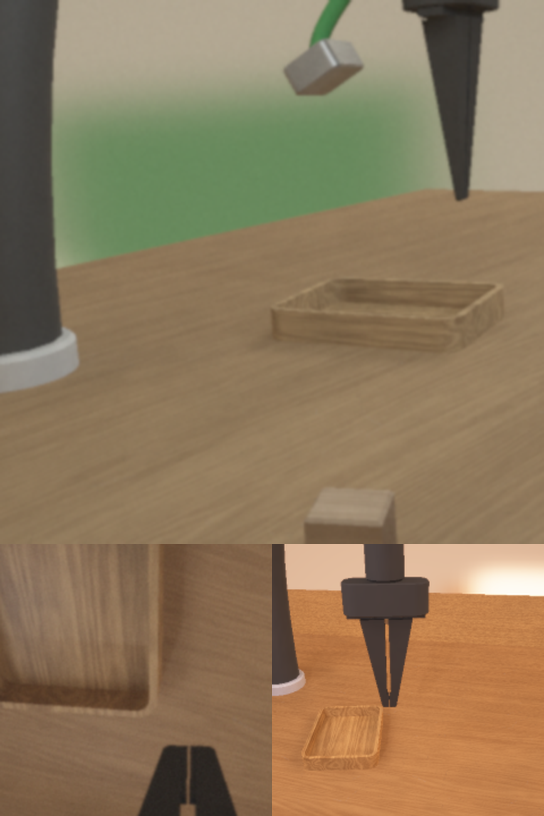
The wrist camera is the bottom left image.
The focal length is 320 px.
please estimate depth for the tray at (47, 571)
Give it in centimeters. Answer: 17.0 centimeters
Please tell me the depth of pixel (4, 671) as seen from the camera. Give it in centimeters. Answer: 21.6 centimeters
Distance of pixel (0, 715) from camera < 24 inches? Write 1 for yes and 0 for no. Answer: 1
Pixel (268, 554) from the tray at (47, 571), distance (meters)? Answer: 0.114 meters
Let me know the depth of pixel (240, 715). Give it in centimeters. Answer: 20.7 centimeters
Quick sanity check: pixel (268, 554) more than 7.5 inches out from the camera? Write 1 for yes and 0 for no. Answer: 0
